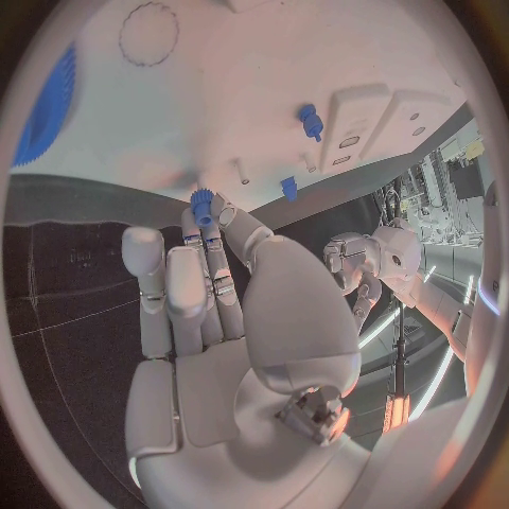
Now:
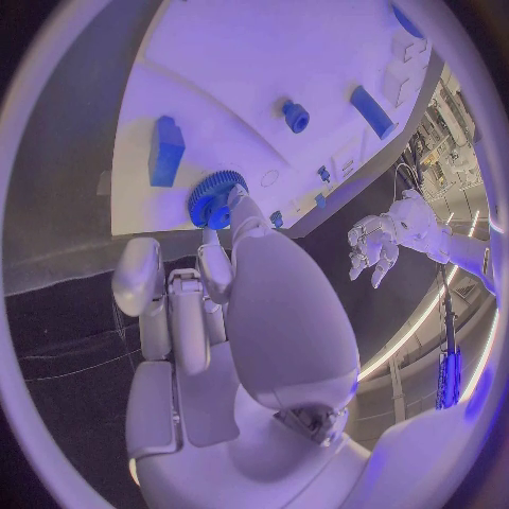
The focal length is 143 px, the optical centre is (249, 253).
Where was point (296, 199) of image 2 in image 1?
[248, 163]
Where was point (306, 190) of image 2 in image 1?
[271, 151]
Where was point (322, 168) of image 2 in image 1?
[312, 110]
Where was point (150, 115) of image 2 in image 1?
moved
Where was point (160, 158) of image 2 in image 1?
moved
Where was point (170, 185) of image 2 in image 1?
moved
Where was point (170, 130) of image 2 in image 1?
moved
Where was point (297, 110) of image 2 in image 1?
moved
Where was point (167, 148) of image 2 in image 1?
moved
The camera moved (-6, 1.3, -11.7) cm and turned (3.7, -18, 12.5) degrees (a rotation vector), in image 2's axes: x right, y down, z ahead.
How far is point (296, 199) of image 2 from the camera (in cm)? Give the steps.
Match in image 1: (248, 163)
Lens distortion: too large to triangulate
Estimated depth ≈ 25.2 cm
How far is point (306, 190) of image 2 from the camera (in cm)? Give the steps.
Match in image 1: (271, 151)
Lens distortion: too large to triangulate
Estimated depth ≈ 23.7 cm
